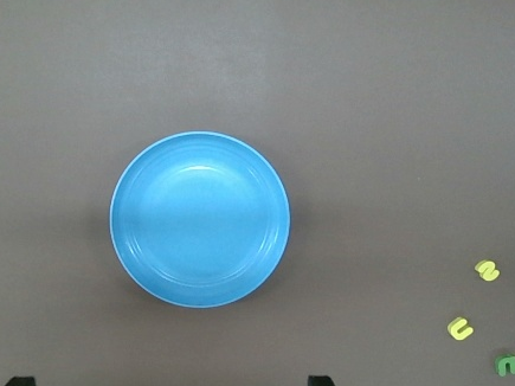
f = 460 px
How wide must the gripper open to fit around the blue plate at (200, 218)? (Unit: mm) approx. 196mm
